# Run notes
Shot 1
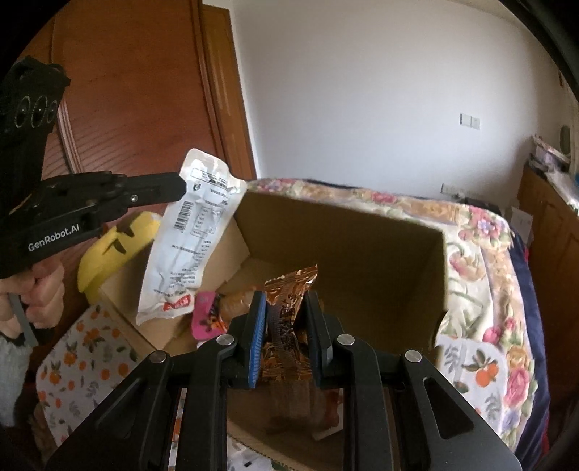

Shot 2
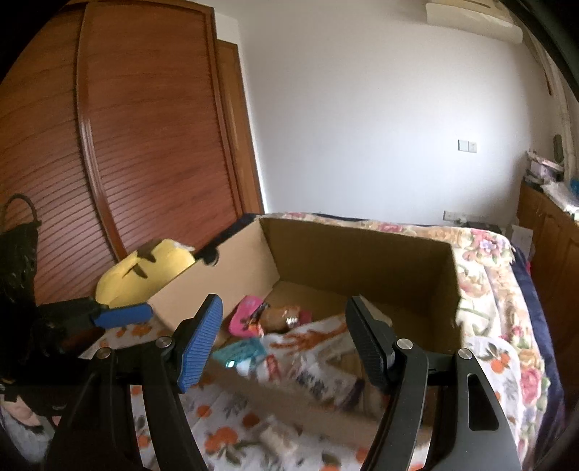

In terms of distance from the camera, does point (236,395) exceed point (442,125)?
no
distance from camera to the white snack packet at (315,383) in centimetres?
It's 19.2 cm away.
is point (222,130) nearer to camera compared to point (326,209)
yes
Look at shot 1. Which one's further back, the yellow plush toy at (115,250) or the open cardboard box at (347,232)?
The yellow plush toy is farther.
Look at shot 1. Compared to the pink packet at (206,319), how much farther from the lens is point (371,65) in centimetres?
I'd say 92.1 cm.
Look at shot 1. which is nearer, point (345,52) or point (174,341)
Point (174,341) is nearer the lens.
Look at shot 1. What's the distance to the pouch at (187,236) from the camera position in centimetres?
About 17.5 cm.
